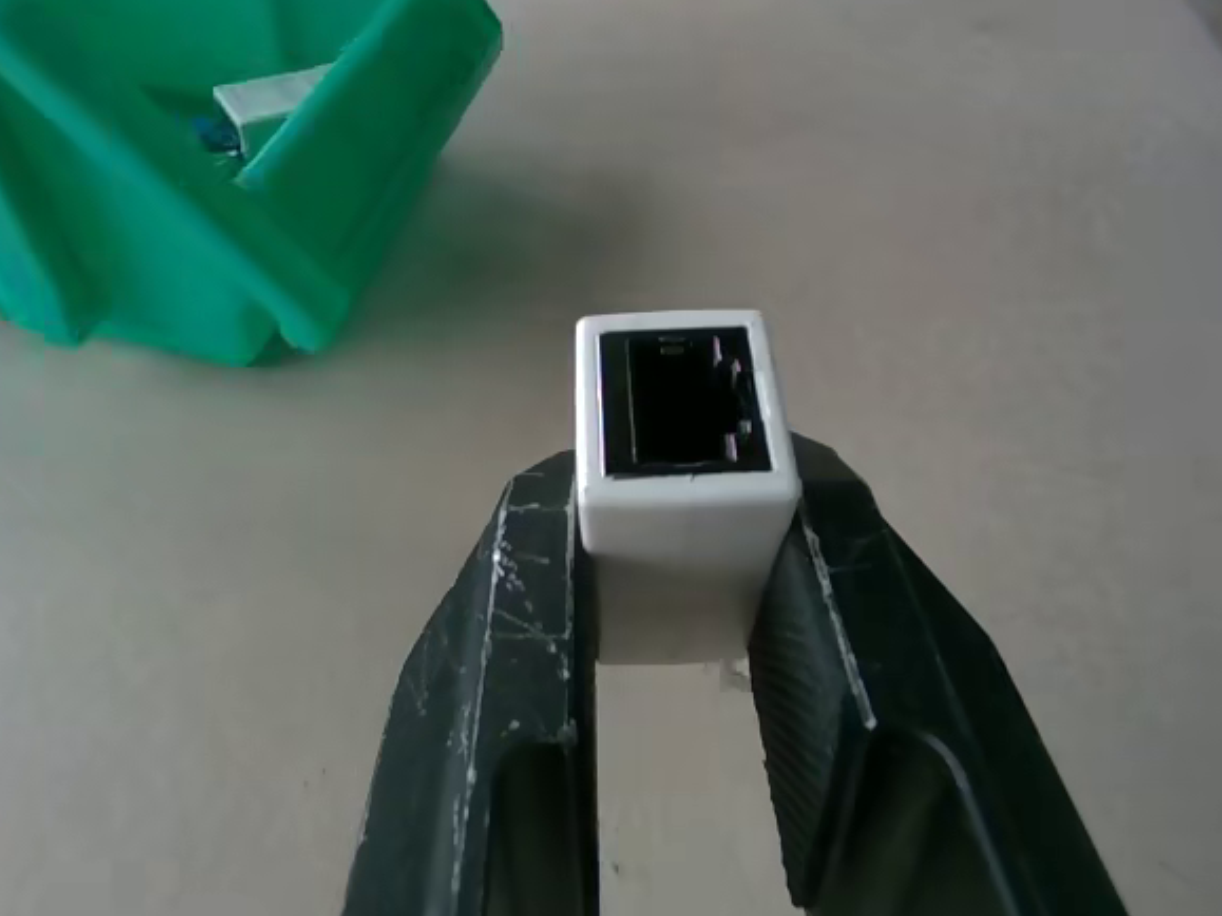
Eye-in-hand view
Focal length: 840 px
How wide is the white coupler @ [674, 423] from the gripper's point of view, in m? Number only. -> 0.018
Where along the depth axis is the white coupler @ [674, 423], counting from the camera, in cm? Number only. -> 8.4
